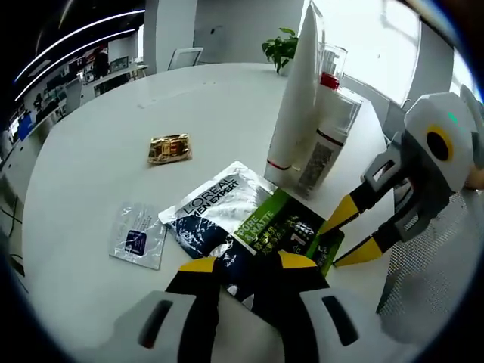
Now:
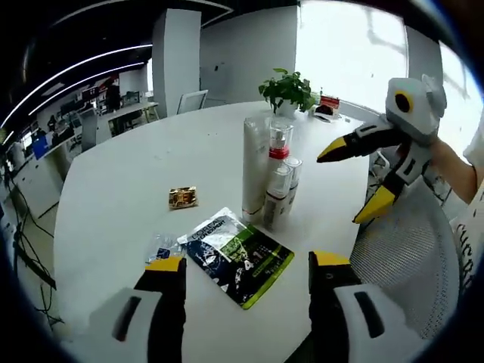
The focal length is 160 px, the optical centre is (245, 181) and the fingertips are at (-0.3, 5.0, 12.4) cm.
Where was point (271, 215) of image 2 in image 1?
[316, 172]
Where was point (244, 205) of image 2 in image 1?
[276, 154]
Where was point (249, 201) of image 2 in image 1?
[285, 148]
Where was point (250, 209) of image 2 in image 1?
[285, 162]
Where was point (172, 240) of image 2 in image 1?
[150, 216]
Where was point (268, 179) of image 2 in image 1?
[320, 115]
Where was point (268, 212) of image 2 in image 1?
[311, 166]
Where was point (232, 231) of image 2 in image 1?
[252, 199]
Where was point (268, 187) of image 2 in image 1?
[320, 125]
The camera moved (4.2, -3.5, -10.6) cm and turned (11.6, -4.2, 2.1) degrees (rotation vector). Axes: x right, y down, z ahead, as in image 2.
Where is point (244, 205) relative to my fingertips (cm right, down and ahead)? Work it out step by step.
In image 1: (276, 154)
Lens distortion: small
Corrected for the turn = (276, 154) rotated by (-11.6, 4.2, -2.1) degrees = (287, 185)
Shift in x = 287 - 244 = 43 px
Pixels from centre = 287 - 245 = 42 px
Depth = (focal length * move right - pixels from centre * move ahead) / shift = (160 * 4.2 - 42 * (-10.6)) / 43 = (672 - (-445.2)) / 43 = 1117.2 / 43 = 26.0 cm
Right of the camera = (x - centre x) * depth / focal length = (244 - 245) * 26.0 / 160 = -0.2 cm
Down from the camera = (y - centre y) * depth / focal length = (205 - 181) * 26.0 / 160 = 3.9 cm
Offset = (right, down, depth) - fingertips = (-0.2, 3.9, 26.0) - (-0.3, 5.0, 12.4) = (0.1, -1.1, 13.6) cm
Would closing now pinch that exact spot? no
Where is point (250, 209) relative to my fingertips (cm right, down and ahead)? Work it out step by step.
In image 1: (285, 162)
Lens distortion: small
Corrected for the turn = (285, 162) rotated by (-11.6, 4.2, -2.1) degrees = (297, 193)
Shift in x = 297 - 250 = 47 px
Pixels from centre = 297 - 245 = 52 px
Depth = (focal length * move right - pixels from centre * move ahead) / shift = (160 * 4.2 - 52 * (-10.6)) / 47 = (672 - (-551.2)) / 47 = 1223.2 / 47 = 26.0 cm
Right of the camera: about 0.8 cm
Down from the camera: about 4.7 cm
Offset = (right, down, depth) - fingertips = (0.8, 4.7, 26.0) - (-0.3, 5.0, 12.4) = (1.1, -0.3, 13.6) cm
Would closing now pinch that exact spot? no
